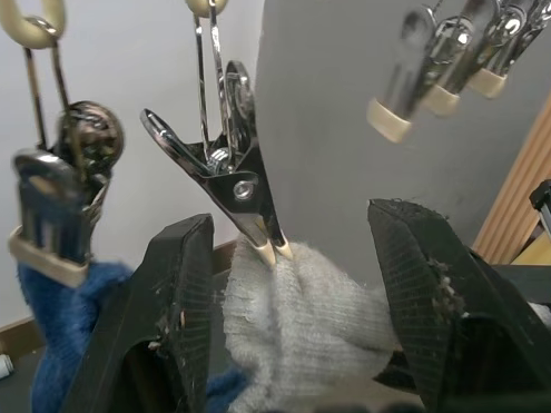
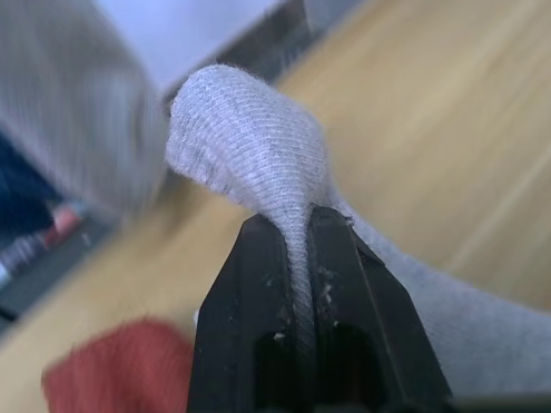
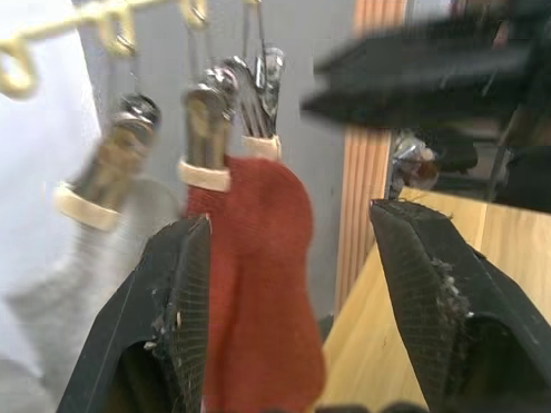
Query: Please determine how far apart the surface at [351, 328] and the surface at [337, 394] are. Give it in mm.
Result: About 62 mm
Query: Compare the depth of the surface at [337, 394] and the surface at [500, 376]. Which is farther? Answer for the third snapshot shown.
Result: The surface at [337, 394]
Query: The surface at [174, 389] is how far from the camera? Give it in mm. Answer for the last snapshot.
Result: About 68 mm
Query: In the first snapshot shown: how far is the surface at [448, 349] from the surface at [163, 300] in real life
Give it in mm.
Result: About 47 mm
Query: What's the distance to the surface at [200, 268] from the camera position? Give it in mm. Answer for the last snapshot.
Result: About 90 mm
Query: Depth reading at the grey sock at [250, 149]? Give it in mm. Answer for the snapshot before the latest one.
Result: About 93 mm
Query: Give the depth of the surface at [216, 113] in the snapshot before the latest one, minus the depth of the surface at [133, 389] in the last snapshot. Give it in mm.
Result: 33 mm
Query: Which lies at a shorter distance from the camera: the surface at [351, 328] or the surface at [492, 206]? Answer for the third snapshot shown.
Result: The surface at [351, 328]
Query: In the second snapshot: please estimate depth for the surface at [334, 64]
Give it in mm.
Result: About 209 mm
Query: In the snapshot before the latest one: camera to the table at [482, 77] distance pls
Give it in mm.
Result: About 188 mm
